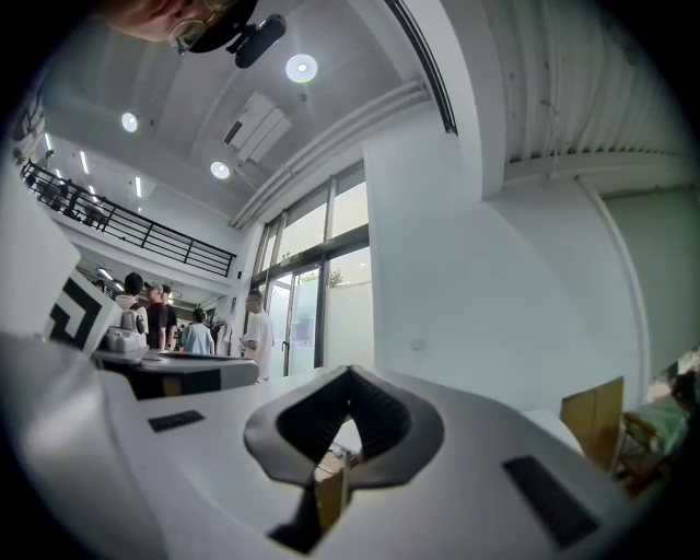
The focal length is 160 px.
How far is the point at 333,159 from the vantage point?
2787 mm

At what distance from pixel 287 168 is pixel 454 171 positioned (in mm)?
3185

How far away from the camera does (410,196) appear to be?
159.0cm

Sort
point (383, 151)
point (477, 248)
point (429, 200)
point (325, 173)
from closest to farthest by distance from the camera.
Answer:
point (477, 248), point (429, 200), point (383, 151), point (325, 173)

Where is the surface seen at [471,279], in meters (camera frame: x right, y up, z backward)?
(0.898, 0.015, -1.079)

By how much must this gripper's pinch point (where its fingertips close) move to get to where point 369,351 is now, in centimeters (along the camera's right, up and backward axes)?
(19.2, -69.9, -158.0)

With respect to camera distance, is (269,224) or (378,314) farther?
(269,224)

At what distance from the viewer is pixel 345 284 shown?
216.2cm

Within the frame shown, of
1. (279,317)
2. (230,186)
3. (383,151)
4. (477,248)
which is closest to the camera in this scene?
(477,248)

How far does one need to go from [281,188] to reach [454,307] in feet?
13.751

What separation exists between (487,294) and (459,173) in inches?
49.23

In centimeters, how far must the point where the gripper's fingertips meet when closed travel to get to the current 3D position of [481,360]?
127.5

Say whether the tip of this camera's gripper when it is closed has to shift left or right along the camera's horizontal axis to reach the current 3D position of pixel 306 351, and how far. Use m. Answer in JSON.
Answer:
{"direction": "left", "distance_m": 0.615}

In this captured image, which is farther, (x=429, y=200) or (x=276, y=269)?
(x=276, y=269)

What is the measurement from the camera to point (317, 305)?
2.213 m

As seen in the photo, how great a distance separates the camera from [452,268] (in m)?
1.186

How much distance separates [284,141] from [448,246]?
3896 mm

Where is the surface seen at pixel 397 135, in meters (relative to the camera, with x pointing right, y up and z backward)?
(0.713, 2.284, -2.031)

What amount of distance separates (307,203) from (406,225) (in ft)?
8.995

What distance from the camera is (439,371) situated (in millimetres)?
1024

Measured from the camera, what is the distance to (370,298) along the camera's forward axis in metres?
1.883

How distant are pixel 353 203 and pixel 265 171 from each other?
2.768m

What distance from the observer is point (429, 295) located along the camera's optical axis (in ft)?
4.044

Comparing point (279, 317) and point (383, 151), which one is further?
point (279, 317)

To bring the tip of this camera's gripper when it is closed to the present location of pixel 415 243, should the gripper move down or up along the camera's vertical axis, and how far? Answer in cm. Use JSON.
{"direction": "up", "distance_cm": 39.9}

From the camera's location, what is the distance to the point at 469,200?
1.222m

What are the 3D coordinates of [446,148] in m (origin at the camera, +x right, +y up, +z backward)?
(1.126, 1.583, -1.485)
